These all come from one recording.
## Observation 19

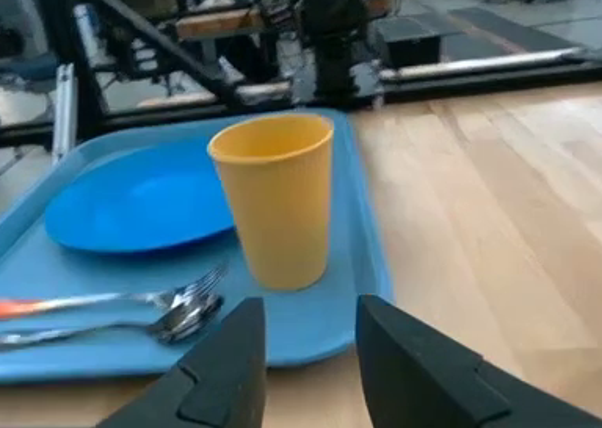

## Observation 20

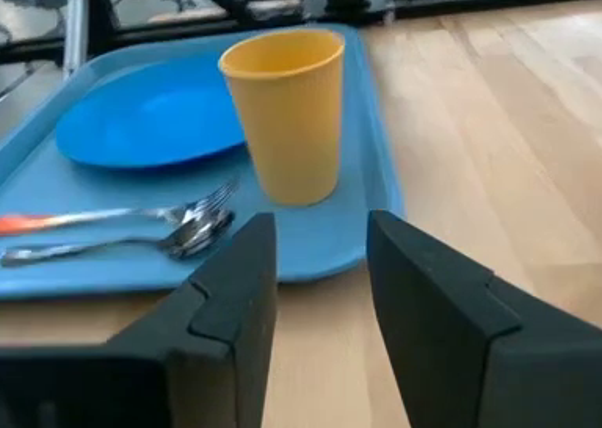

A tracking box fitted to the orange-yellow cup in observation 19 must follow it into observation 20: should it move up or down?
up
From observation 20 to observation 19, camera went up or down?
up
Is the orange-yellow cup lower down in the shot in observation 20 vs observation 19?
no
